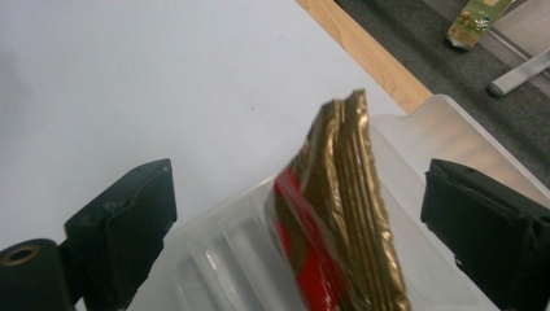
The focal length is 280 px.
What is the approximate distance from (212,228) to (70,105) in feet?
0.646

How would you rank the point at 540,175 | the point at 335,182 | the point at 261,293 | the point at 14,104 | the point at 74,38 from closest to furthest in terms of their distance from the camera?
the point at 335,182 → the point at 261,293 → the point at 14,104 → the point at 74,38 → the point at 540,175

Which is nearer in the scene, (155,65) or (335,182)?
(335,182)

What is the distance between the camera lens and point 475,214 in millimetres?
72

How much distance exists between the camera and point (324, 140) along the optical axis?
65 mm

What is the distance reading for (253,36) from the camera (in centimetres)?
32.6

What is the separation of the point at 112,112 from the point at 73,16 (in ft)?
0.489

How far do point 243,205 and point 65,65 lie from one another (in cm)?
25.5

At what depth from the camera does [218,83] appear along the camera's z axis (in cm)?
29.6

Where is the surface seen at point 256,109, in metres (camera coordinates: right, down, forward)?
(-0.019, -0.046, 0.286)

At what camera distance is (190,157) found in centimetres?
26.1

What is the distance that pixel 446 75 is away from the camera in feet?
3.737

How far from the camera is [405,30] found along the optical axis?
1.227 metres

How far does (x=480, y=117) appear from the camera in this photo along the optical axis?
106.6 centimetres

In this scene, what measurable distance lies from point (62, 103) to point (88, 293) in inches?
11.33

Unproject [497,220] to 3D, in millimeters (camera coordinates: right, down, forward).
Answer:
(52, 16, 66)

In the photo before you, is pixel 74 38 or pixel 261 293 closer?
pixel 261 293

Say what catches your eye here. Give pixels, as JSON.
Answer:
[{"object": "clear box", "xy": [415, 136]}]
